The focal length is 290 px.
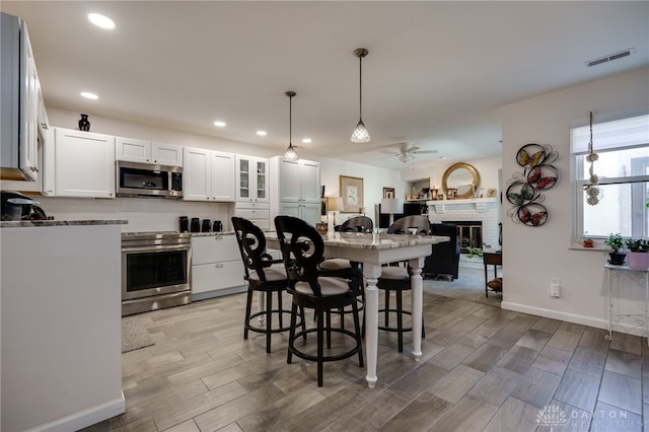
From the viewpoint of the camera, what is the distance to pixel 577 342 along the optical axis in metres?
2.60

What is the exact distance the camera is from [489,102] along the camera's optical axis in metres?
3.49

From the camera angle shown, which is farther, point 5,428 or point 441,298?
point 441,298

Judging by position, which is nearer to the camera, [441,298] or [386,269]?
[386,269]

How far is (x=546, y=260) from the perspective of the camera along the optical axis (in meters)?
3.27

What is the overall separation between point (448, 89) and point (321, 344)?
2855 millimetres

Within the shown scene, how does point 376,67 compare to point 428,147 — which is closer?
point 376,67

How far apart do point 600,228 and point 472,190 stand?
403 centimetres

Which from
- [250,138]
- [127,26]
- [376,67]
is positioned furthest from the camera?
[250,138]

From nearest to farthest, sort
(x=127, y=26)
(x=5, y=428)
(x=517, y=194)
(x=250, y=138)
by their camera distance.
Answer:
1. (x=5, y=428)
2. (x=127, y=26)
3. (x=517, y=194)
4. (x=250, y=138)

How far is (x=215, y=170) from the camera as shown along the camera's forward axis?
4.48 metres

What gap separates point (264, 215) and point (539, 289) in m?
3.96

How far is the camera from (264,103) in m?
3.49

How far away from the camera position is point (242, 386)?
1.94 meters

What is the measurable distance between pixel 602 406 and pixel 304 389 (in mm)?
1763

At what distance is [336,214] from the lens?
6.64 m

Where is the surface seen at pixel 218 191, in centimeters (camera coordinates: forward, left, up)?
(450, 163, 38)

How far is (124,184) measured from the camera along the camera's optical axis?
3.71 m

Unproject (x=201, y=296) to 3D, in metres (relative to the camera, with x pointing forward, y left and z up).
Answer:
(4.04, 1.70, -1.11)

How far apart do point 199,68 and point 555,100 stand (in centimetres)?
369

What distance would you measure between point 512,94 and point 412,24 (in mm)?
1889

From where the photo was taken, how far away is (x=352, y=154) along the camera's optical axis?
6273 mm

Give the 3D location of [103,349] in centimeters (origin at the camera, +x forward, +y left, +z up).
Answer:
(162, 122, -74)
